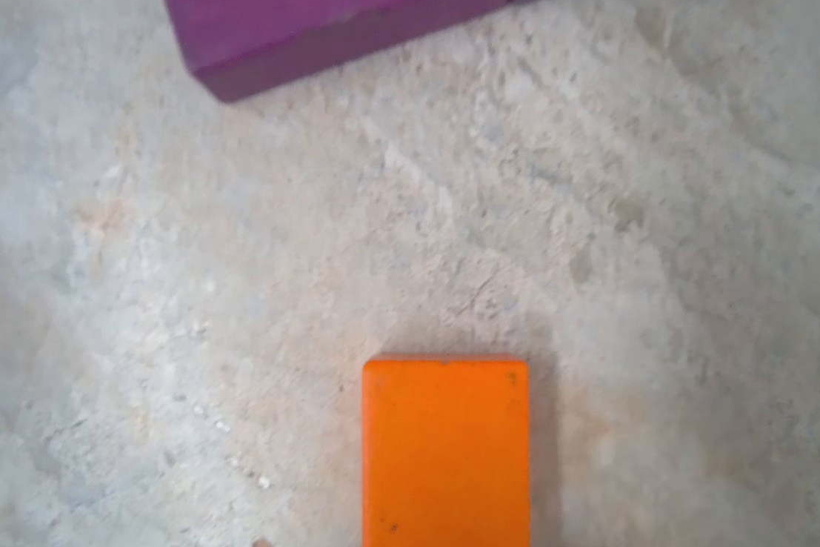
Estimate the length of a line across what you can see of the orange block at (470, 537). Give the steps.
Real size ≈ 2.8 cm
Opposite edges: (363, 537), (530, 537)
Apparent size = 530 − 363 = 167 px
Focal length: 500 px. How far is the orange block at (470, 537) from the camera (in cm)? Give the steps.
Depth = focal length × real size ÷ apparent size = 500 × 2.8 ÷ 167 = 8.4 cm
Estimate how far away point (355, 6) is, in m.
0.09
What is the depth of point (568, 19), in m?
0.10
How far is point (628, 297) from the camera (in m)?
0.10
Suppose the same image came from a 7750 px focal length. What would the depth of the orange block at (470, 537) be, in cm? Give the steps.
Depth = focal length × real size ÷ apparent size = 7750 × 2.8 ÷ 167 = 129.9 cm
